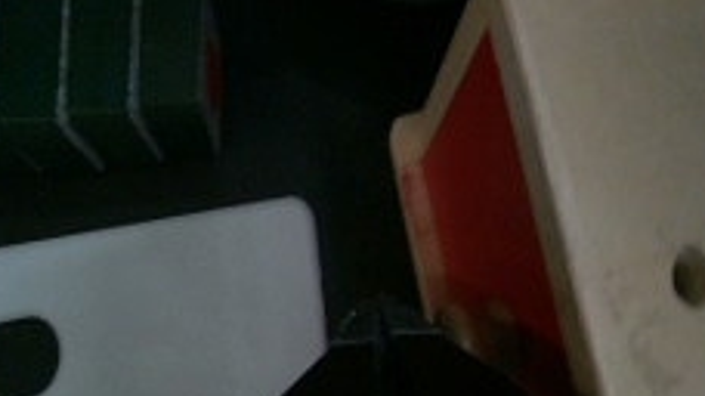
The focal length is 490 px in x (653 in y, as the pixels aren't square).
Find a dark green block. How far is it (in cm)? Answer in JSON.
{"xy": [177, 106], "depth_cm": 16.4}
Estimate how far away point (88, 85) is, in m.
0.160
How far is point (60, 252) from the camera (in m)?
0.181
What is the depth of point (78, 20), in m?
0.164
